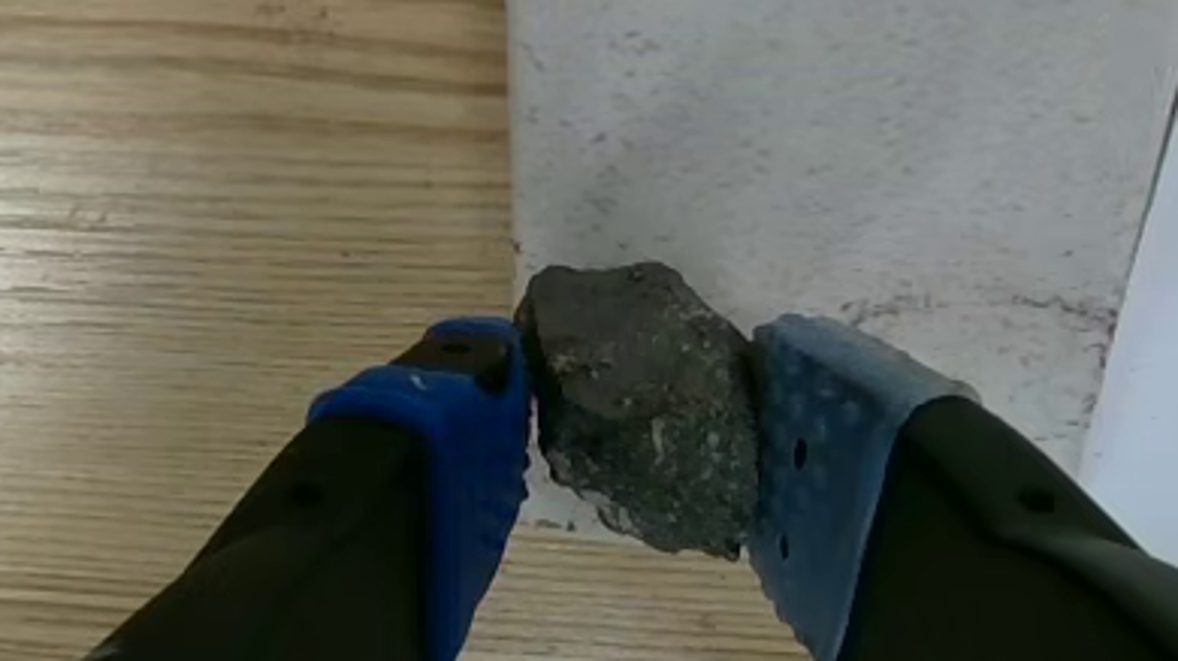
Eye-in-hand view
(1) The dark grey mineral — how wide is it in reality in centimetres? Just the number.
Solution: 2.2
